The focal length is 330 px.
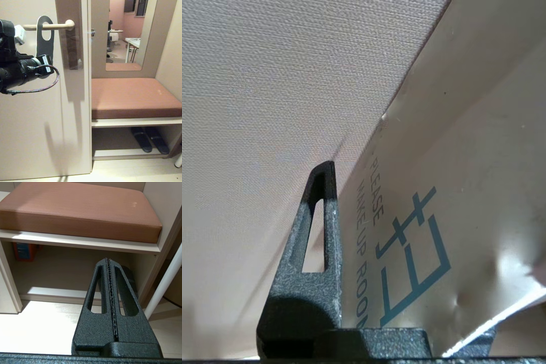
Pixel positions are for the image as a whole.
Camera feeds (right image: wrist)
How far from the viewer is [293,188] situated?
231 mm

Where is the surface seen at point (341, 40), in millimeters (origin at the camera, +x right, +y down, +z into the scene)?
(-11, -63, 146)

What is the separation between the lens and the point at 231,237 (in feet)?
0.864

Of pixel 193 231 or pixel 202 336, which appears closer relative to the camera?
pixel 193 231

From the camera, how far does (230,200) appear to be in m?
0.220

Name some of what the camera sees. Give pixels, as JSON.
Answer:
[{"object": "sign", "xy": [470, 192]}]

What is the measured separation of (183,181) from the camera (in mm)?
190

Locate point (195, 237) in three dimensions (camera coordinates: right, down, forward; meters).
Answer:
(-0.133, 0.043, 0.246)

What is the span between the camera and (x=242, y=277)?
0.339 meters

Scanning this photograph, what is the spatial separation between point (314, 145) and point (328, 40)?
69 millimetres

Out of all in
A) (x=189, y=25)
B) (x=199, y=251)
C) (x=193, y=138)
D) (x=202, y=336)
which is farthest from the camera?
(x=202, y=336)

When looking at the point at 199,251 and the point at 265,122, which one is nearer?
the point at 265,122

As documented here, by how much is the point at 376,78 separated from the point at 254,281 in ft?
0.930

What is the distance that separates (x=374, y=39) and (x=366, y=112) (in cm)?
4.5

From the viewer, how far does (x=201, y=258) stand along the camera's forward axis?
27.9cm

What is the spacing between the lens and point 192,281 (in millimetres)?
314

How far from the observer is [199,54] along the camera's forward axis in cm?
13.0

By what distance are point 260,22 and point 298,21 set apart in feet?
0.050
